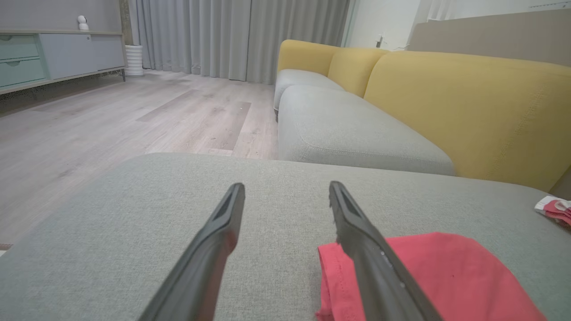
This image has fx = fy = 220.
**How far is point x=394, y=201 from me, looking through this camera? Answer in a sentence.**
From where the picture was taken, point x=394, y=201 is about 358 millimeters away.

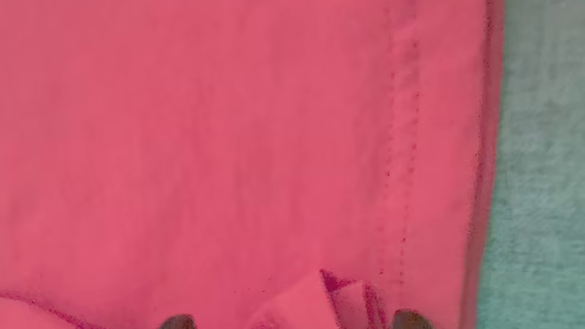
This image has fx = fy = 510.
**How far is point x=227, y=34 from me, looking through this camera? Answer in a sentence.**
From where the picture was taken, point x=227, y=34 is about 123 millimeters away.

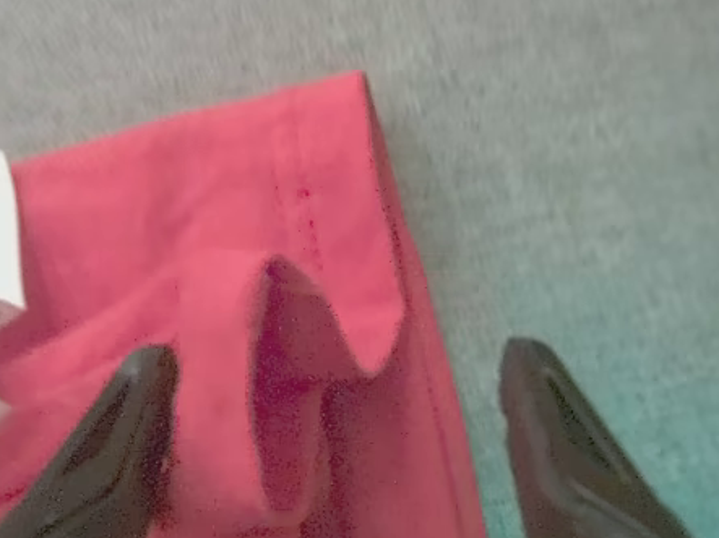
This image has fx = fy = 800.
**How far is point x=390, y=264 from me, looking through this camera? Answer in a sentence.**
From where the picture was taken, point x=390, y=264 is about 120 millimeters away.

